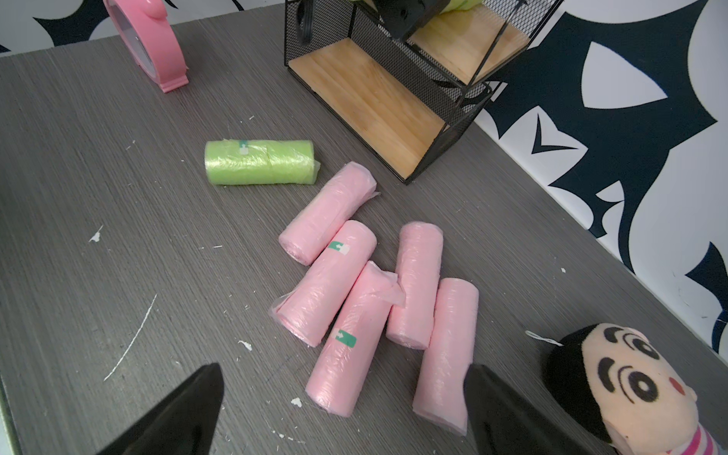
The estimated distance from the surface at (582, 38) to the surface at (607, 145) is 6.1 inches.
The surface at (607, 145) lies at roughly 17.1 inches from the camera.
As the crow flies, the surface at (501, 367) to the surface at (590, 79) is 16.4 inches.
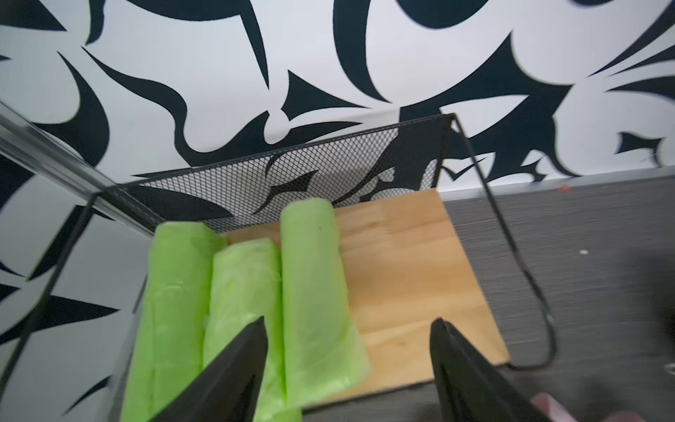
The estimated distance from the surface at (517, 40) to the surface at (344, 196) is 12.3 inches.
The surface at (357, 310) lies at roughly 7.7 inches from the camera.
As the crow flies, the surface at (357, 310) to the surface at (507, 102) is 12.9 inches.
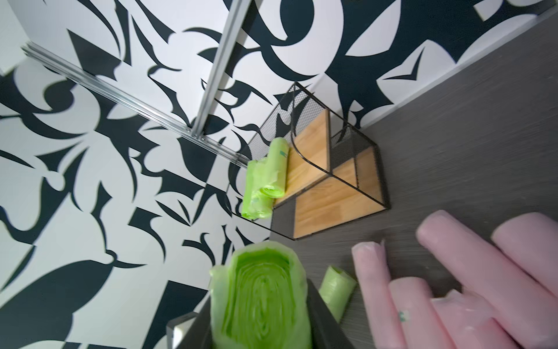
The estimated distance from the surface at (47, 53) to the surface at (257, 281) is 37.7 inches.
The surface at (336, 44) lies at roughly 16.5 inches from the camera.
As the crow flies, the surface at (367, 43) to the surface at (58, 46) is 33.9 inches.
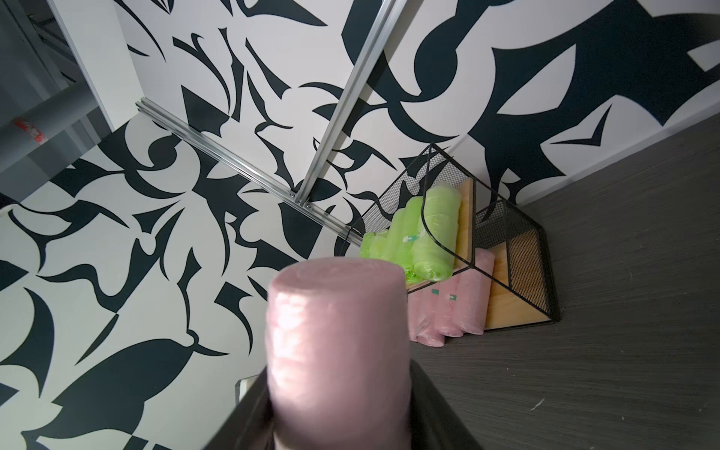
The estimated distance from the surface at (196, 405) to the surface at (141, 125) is 28.5 inches.
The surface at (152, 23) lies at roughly 21.8 inches from the camera.
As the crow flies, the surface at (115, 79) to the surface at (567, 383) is 47.2 inches.
